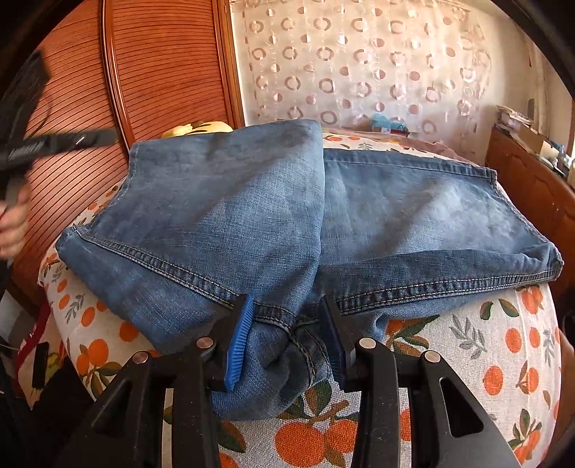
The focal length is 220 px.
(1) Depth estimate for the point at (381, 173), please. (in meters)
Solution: 0.234 m.
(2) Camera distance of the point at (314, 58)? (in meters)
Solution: 1.427 m.
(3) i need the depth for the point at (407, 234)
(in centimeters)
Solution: 15.5 cm.
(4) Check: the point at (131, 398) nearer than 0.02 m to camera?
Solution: No.
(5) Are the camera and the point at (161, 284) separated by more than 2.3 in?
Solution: Yes.
